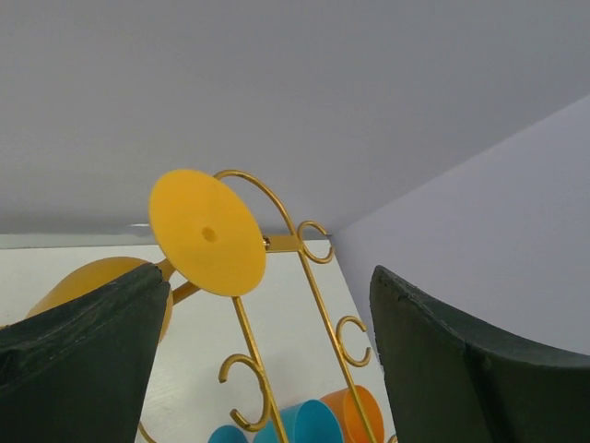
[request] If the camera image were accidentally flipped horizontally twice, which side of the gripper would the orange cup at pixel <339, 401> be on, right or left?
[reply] right
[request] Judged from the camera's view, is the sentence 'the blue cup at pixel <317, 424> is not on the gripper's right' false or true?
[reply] false
